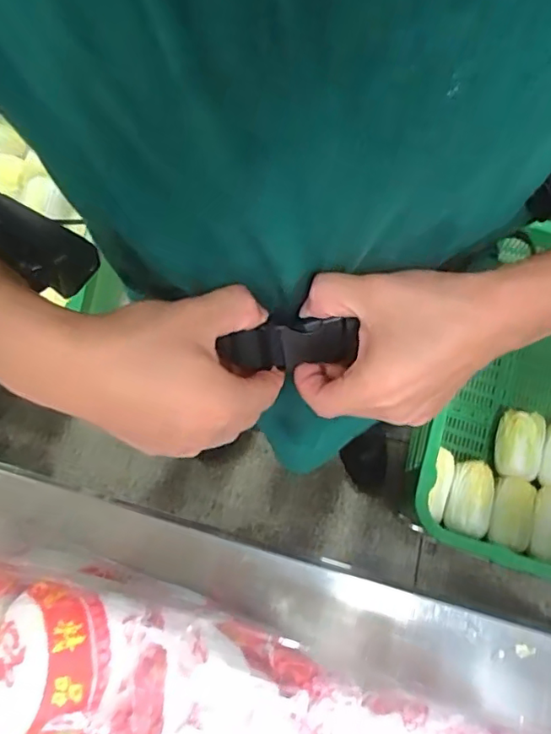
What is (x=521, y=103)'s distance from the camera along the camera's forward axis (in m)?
0.212

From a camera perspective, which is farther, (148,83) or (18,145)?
(18,145)

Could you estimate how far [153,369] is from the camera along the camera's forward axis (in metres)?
0.273

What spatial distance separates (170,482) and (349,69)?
1.210 metres

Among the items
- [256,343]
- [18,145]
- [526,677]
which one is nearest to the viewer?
[256,343]

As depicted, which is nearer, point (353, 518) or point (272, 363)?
point (272, 363)

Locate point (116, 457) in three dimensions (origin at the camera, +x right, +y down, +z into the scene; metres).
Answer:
(-0.375, 0.215, 1.316)

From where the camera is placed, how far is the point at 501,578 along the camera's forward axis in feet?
4.352

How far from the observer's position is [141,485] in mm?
1301

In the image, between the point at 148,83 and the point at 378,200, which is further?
the point at 378,200

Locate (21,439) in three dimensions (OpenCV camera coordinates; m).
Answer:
(-0.588, 0.167, 1.292)

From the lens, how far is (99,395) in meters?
0.269

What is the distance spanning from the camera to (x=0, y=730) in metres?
0.342

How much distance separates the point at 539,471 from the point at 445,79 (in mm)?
1260

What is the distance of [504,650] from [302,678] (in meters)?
0.251

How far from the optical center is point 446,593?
1287 mm

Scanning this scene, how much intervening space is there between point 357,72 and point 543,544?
4.188 feet

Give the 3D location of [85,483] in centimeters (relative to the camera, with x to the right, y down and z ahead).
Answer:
(-44.1, 26.9, 129.1)

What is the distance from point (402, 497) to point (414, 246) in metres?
1.117

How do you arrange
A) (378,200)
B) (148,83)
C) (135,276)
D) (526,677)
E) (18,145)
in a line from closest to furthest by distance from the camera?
(148,83) → (378,200) → (135,276) → (526,677) → (18,145)

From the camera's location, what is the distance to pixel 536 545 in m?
1.224

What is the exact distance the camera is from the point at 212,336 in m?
0.292

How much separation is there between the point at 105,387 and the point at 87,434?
113.5 centimetres
